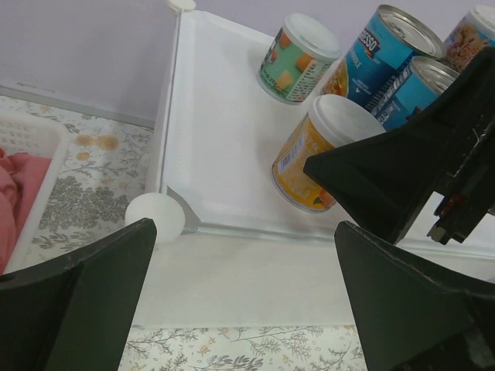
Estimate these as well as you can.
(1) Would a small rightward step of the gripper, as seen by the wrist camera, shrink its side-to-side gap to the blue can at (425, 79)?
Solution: yes
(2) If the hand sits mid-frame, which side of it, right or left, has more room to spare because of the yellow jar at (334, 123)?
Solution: left
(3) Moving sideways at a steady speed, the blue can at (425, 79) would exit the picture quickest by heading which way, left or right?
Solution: right
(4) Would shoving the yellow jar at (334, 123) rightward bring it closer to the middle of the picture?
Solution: no
